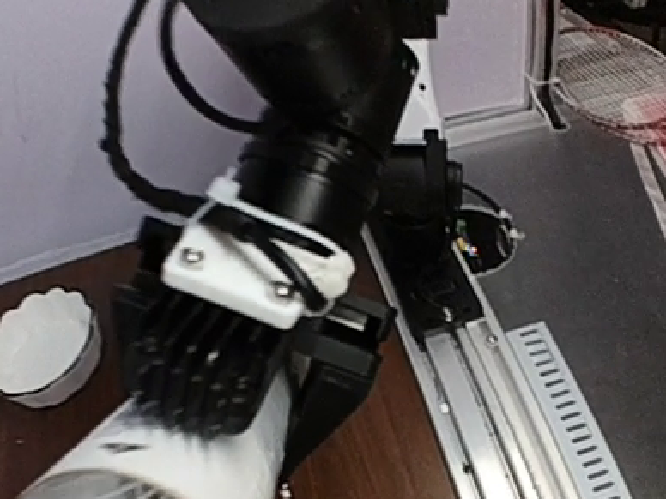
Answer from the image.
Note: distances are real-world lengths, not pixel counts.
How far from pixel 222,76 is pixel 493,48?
It's about 0.333 meters.

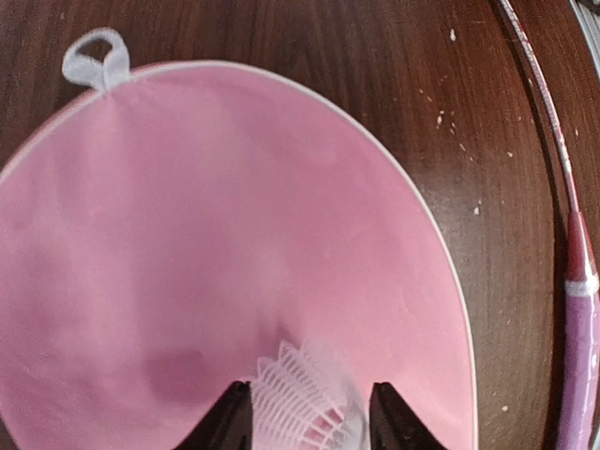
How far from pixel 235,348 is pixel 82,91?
It's about 0.136 meters.

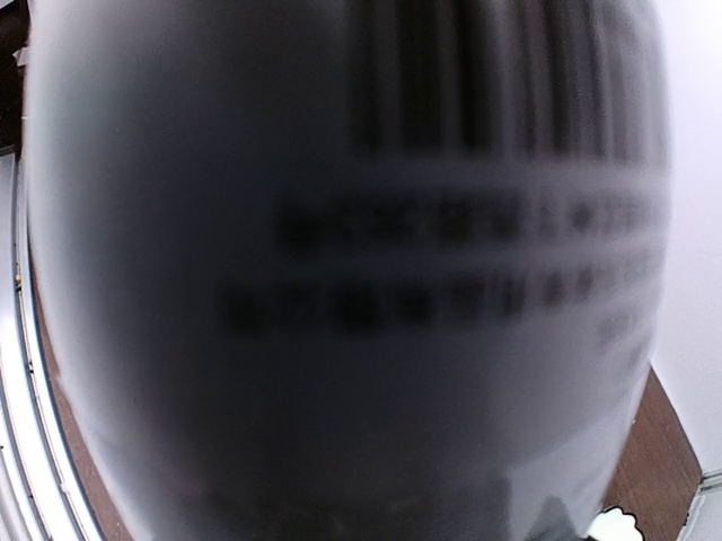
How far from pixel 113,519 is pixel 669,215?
It's about 0.741 meters.

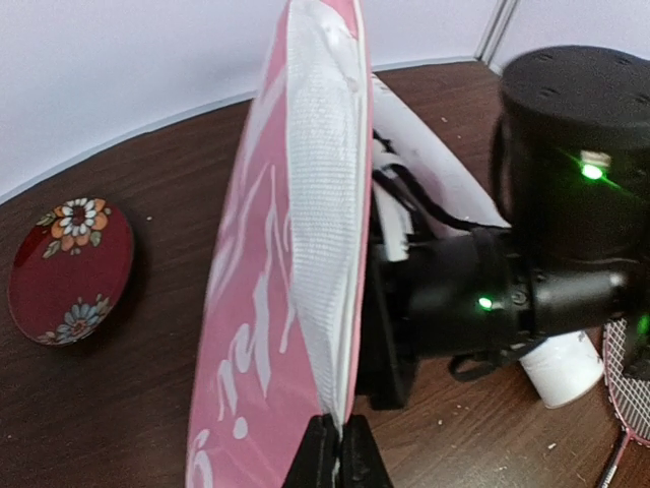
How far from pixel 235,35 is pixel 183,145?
It's about 0.156 meters.

